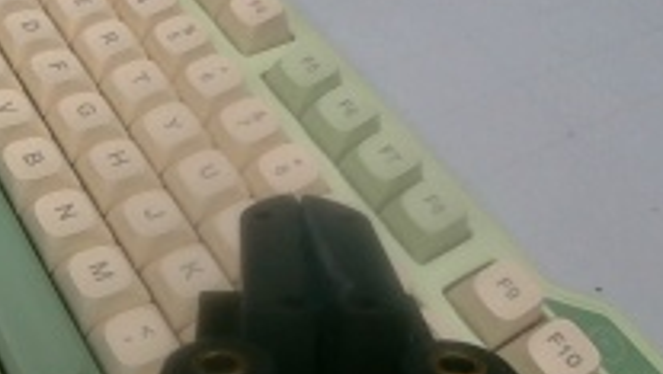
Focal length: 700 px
The keyboard @ (49, 123) is less than 7 centimeters from camera, true?
Answer:
no
Ranking the surface at (437, 295) and the surface at (56, 308) by distance from the camera, which comes out farther?
Answer:
the surface at (437, 295)
Say which is nearer to the lens: the surface at (510, 206) or the surface at (30, 193).
Answer:
the surface at (30, 193)
Please compute the straight-line distance between the surface at (437, 295) and the keyboard @ (49, 123). (Unit: cm)
Answer:
11.3 centimeters
the depth at the surface at (472, 81) in cm?
Answer:
29.1 centimeters
Give an estimate of the distance between the surface at (606, 196) and the surface at (56, 308). (Unit: cm)
Answer:
20.3 centimeters
Estimate the distance from the camera to the surface at (574, 183). (Unit: cm)
Answer:
26.9 centimeters
